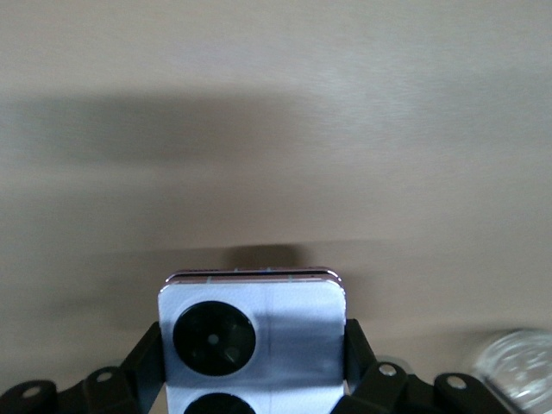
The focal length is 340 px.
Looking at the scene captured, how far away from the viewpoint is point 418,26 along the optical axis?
0.463 ft

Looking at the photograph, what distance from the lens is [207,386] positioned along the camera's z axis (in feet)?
0.43

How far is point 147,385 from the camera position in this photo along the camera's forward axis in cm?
12.3

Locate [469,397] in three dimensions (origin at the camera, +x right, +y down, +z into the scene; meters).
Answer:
(0.054, 0.053, 0.093)

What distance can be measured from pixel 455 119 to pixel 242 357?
0.14 meters

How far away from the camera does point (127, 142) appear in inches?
5.88

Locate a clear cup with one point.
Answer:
[514,370]

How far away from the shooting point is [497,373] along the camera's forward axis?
0.608ft

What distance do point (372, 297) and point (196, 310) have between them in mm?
95

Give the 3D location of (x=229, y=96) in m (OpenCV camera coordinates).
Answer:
(-0.021, -0.049, 0.146)

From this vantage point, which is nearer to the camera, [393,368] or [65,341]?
[393,368]

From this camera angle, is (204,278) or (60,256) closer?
(204,278)

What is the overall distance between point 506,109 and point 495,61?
0.02 m

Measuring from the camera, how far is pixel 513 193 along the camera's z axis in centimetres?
16.3

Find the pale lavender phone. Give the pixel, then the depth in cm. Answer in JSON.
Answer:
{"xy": [251, 333], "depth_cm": 12.6}

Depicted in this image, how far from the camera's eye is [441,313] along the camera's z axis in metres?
0.18

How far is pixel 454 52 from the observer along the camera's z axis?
14.4cm

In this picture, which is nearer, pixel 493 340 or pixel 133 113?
pixel 133 113

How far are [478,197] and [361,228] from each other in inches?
2.33
